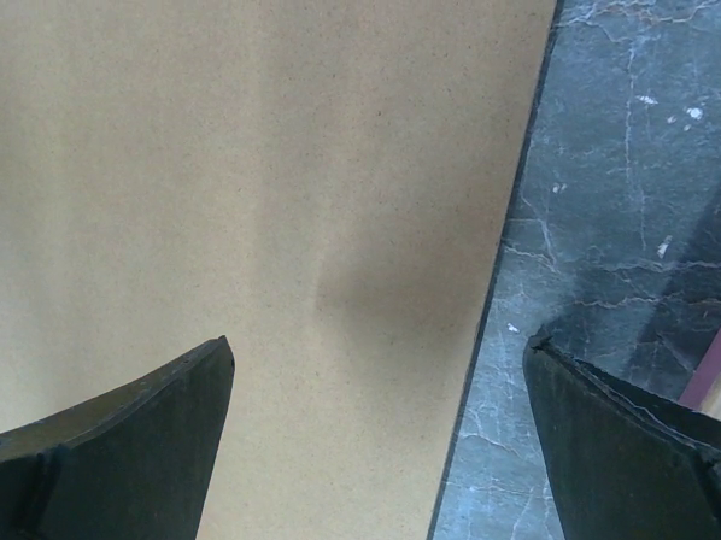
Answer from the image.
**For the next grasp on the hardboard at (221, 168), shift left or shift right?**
Left

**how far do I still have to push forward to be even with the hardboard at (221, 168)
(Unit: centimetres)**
7cm

